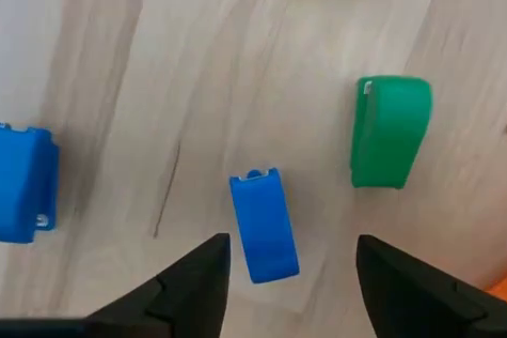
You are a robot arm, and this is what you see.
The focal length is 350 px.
### Give me a length estimate for the green tape roll near (393, 96). I need it in mm.
~35 mm

### If you stretched a string from the blue stapler near (12, 188) straight to the green tape roll near (393, 96), how long would it be in mm?
~121 mm

### How wide is the green tape roll near (393, 96), so I know how far to open the claw in mm?
~24 mm

### Depth to the green tape roll near (393, 96), please. I need it in mm.
~105 mm

